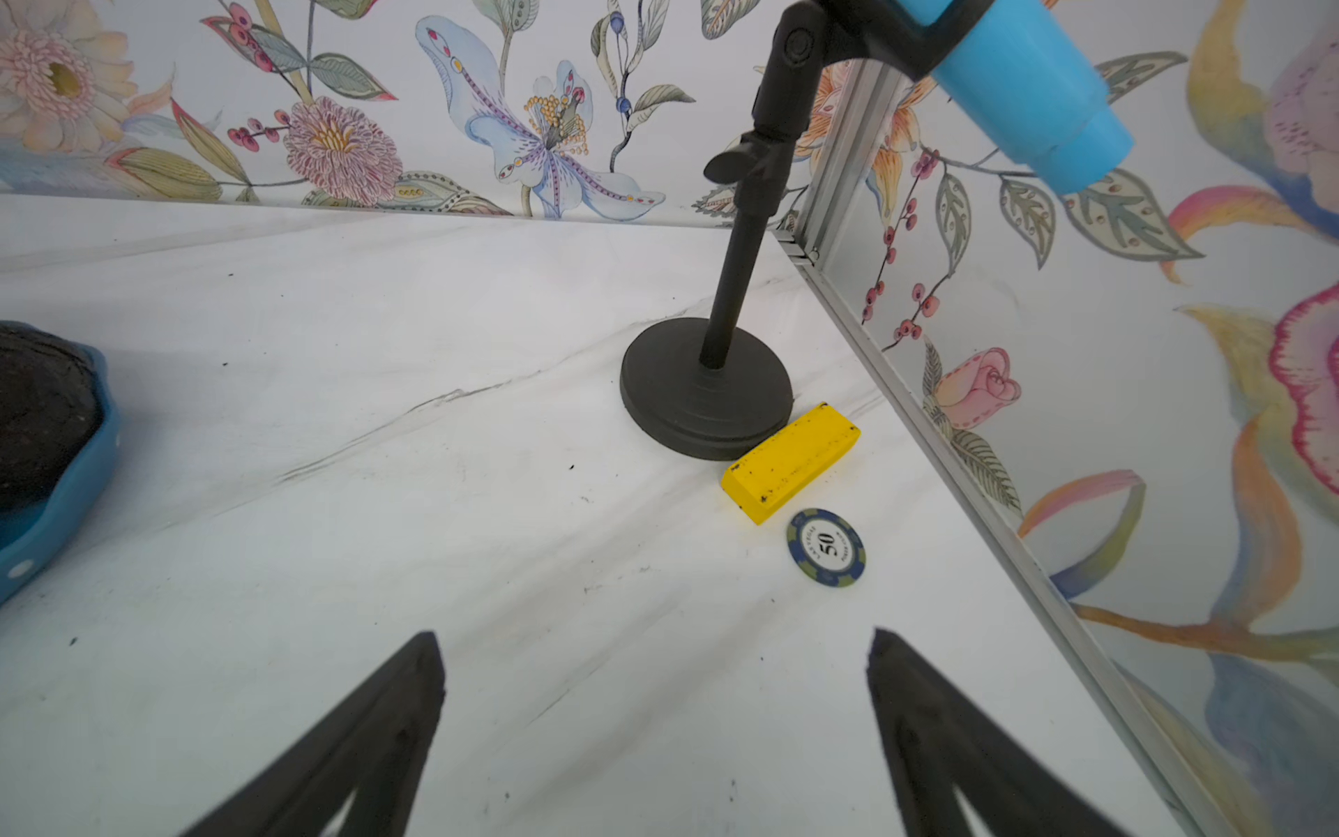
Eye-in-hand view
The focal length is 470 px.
Q1. Reply with right or left: which side of the green leaf at (337, 68) is the poker chip at (825, 545) on in the image?
A1. Right.

Q2. In the photo, is the yellow block at (816, 440) further right or further left than the green leaf at (337, 68)?
A2. Right.

Q3. To bring the poker chip at (825, 545) over to the green leaf at (337, 68), does the robot need to move it down or up in the image?
A3. Up.

Q4. depth check: moving the green leaf at (337, 68) to the poker chip at (825, 545), does it go closer to the camera or farther from it?
A4. Closer.

Q5. With respect to the picture, does the green leaf at (337, 68) head down or up to reach the yellow block at (816, 440)?
A5. Down.

Q6. In terms of width, is the yellow block at (816, 440) larger than 2cm? Reply YES or NO.
A6. YES.

